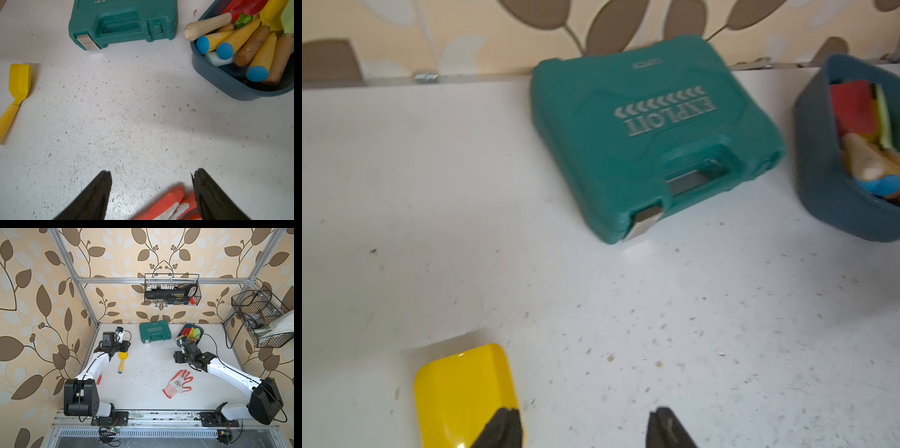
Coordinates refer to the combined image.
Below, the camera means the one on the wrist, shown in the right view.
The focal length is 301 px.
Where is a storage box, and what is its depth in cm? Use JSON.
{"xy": [817, 180], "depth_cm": 35.7}
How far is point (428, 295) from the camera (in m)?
0.257
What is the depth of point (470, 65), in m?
0.380
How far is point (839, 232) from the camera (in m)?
0.381
